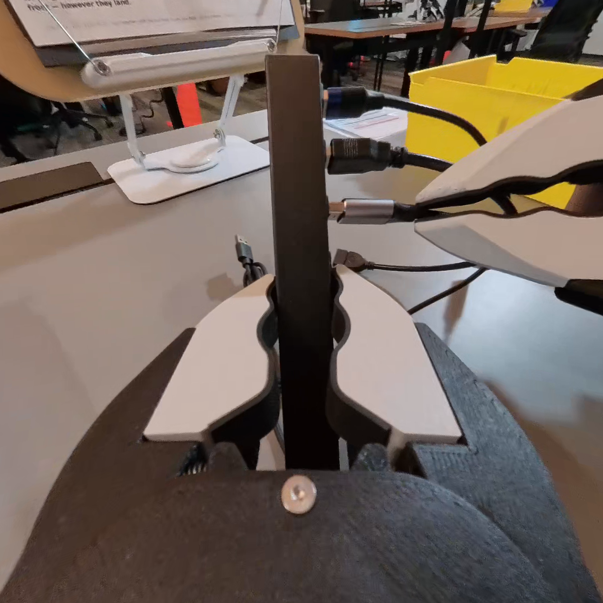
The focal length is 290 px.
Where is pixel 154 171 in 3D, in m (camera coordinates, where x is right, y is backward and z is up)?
(-0.220, -0.435, 0.196)

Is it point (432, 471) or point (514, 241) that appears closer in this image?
point (432, 471)

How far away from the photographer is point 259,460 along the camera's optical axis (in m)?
0.167

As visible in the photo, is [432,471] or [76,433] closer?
[432,471]

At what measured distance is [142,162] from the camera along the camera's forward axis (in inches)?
16.78

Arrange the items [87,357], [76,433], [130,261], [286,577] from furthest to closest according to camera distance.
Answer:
[130,261] → [87,357] → [76,433] → [286,577]

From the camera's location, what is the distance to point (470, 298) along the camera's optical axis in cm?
24.6

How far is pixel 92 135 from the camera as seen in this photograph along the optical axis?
107.21 inches

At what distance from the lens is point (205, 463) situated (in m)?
0.067

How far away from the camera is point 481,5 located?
282.6 cm

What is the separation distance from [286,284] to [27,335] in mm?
249

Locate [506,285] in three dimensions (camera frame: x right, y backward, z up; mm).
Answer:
(182, -255, 14)

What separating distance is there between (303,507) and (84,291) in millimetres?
295

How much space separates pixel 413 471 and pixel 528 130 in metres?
0.117

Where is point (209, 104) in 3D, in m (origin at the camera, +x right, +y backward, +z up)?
(-1.104, -3.473, 2.382)

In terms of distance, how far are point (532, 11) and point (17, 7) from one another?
470.3 centimetres

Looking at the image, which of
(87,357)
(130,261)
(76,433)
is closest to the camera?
(76,433)

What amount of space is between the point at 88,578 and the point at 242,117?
72.7 centimetres

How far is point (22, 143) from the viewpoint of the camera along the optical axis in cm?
258.5

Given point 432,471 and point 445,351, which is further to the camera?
point 445,351

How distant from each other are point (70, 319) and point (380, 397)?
0.274m

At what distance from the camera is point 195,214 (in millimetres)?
353

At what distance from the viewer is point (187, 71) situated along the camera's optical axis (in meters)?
0.305
